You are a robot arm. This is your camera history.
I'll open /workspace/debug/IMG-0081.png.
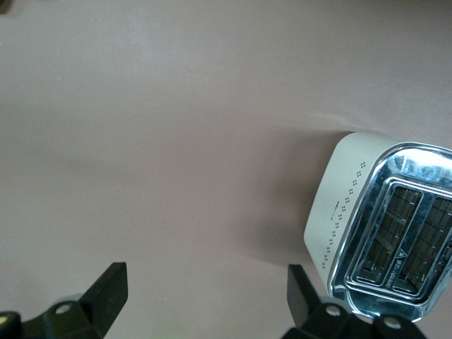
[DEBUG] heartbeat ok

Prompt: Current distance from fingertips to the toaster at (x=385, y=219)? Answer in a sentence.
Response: The gap between the jaw tips and the toaster at (x=385, y=219) is about 0.307 m.

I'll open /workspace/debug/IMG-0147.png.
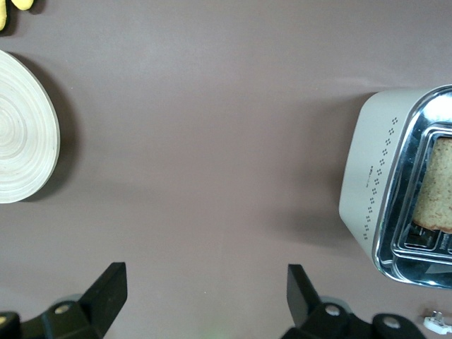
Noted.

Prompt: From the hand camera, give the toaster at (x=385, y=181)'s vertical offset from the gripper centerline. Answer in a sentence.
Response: To bring the jaws onto the toaster at (x=385, y=181) vertically in the wrist view, the gripper should travel 0.027 m up.

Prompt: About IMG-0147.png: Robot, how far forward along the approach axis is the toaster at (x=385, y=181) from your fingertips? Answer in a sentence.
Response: Depth-wise, along the approach, the toaster at (x=385, y=181) lies in front of the fingers by 0.171 m.

